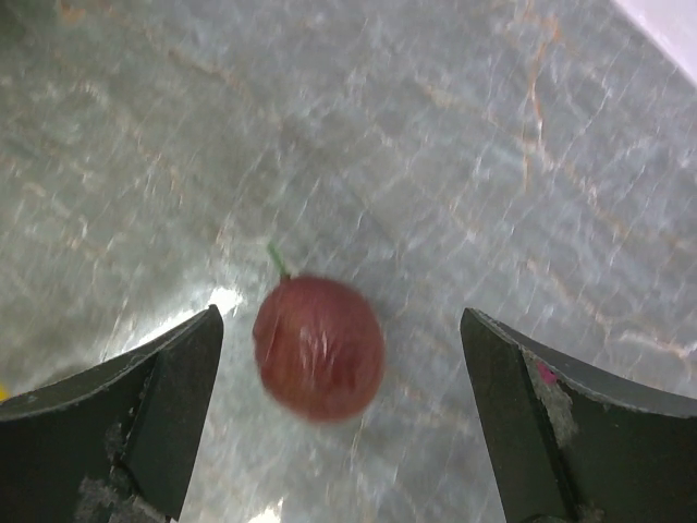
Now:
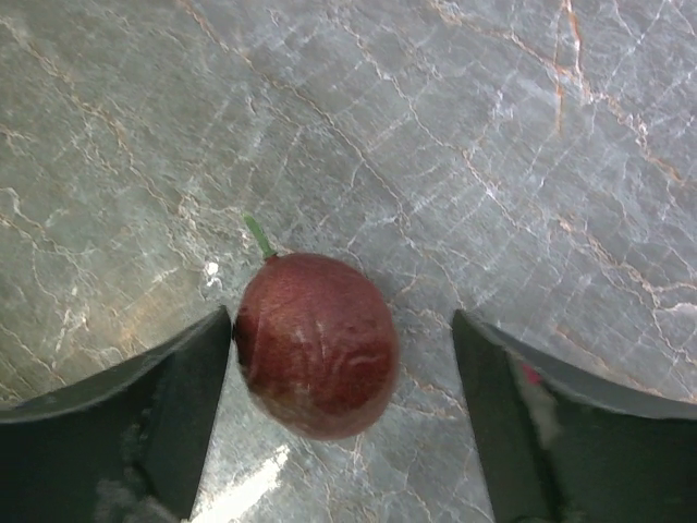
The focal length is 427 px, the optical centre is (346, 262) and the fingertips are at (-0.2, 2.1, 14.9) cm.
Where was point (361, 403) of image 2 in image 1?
[352, 390]
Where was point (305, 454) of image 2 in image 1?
[309, 451]
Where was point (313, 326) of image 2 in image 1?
[317, 327]
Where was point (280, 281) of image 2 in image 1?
[292, 294]
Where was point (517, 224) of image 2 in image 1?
[492, 263]
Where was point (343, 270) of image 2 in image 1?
[346, 291]
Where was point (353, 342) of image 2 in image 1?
[348, 341]
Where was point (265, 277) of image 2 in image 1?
[280, 291]
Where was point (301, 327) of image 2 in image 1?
[307, 328]
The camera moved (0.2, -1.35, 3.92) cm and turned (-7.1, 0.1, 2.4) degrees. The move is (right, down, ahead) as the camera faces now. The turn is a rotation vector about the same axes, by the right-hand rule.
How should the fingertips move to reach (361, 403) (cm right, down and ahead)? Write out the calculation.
In image 1: (352, 390)
Lens distortion: small
Corrected for the turn = (352, 390) rotated by (7.1, -0.1, -2.4) degrees = (355, 334)
Parallax in y = 334 - 403 = -69 px
Pixels from centre = 334 - 262 = 72 px
Depth = (focal length × move down - pixels from centre × move ahead) / parallax = (427 × (-1.35) - 72 × 3.92) / (-69) = (-576.45 - 282.24) / (-69) = -858.69 / (-69) = 12.4 cm
Right of the camera = (x - centre x) × depth / focal length = (361 - 346) × 12.4 / 427 = 0.4 cm
Down from the camera = (y - centre y) × depth / focal length = (403 - 262) × 12.4 / 427 = 4.1 cm
From the fingertips = (right, down, depth) - fingertips = (0.4, 4.1, 12.4) - (-0.2, 2.1, 14.9) = (0.6, 2.0, -2.5) cm
Is that point where the fingertips would close? maybe
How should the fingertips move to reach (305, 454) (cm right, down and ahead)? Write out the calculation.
In image 1: (309, 451)
Lens distortion: small
Corrected for the turn = (309, 451) rotated by (7.1, -0.1, -2.4) degrees = (316, 392)
Parallax in y = 392 - 454 = -62 px
Pixels from centre = 392 - 262 = 130 px
Depth = (focal length × move down - pixels from centre × move ahead) / parallax = (427 × (-1.35) - 130 × 3.92) / (-62) = (-576.45 - 509.6) / (-62) = -1086.05 / (-62) = 17.5 cm
Right of the camera = (x - centre x) × depth / focal length = (305 - 346) × 17.5 / 427 = -1.7 cm
Down from the camera = (y - centre y) × depth / focal length = (454 - 262) × 17.5 / 427 = 7.9 cm
From the fingertips = (right, down, depth) - fingertips = (-1.7, 7.9, 17.5) - (-0.2, 2.1, 14.9) = (-1.5, 5.8, 2.6) cm
Is that point where the fingertips would close? no
